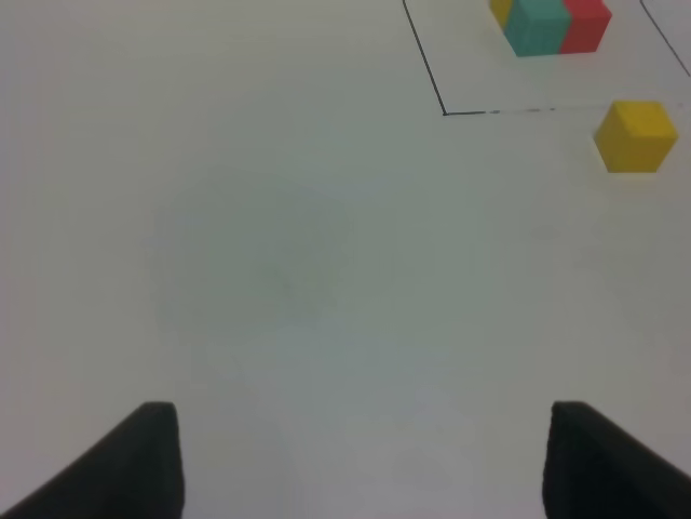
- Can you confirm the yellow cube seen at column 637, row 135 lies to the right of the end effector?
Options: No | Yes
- Yes
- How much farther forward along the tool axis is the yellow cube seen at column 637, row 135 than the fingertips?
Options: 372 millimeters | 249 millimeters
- 372 millimeters
